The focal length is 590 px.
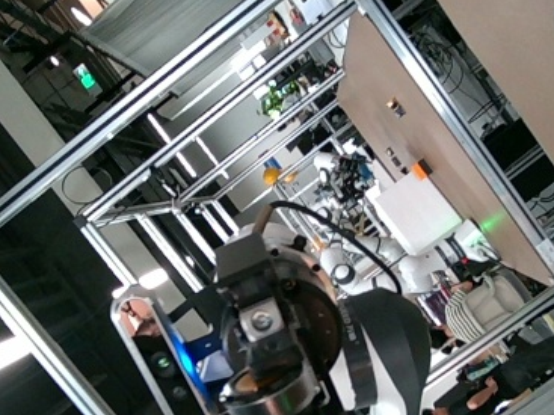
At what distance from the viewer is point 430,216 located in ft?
8.75

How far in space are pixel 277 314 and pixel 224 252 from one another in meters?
0.06

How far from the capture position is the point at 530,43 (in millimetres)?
990

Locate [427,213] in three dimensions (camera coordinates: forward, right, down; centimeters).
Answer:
(267.7, 70.2, 3.0)

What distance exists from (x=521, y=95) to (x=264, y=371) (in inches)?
43.25

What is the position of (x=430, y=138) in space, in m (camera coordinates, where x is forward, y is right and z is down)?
(2.224, 0.590, -0.263)

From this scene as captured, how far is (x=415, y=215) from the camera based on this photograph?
2696 mm

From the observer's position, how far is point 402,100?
2.28m

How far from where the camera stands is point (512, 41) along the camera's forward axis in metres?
1.05

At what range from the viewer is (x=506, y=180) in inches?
73.41

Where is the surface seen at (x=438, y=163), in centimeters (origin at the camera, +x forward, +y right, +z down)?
(240.0, 67.0, -17.9)

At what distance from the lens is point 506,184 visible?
1864 millimetres

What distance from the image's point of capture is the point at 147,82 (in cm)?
126.3

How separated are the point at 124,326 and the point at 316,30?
5.720ft

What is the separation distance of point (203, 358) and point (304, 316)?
0.09 m

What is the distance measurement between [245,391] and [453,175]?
217.9 centimetres

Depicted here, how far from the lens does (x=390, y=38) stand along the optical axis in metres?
1.88

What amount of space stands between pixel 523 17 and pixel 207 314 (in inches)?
32.66
